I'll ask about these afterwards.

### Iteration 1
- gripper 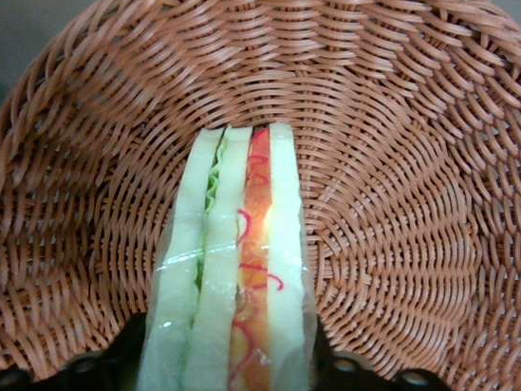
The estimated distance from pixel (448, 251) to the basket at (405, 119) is 7.6cm.

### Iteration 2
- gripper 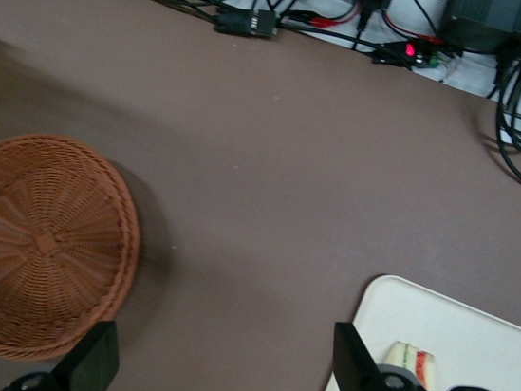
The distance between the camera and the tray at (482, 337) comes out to 46.4cm.
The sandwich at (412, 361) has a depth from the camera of 45.5cm.
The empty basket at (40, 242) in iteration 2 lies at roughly 50.4cm from the camera.
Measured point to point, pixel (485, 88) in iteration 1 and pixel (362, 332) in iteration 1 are 13.9cm apart.
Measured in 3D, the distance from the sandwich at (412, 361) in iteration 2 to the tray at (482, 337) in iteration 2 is 9.7cm.
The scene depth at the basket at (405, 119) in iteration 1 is 20.1cm.
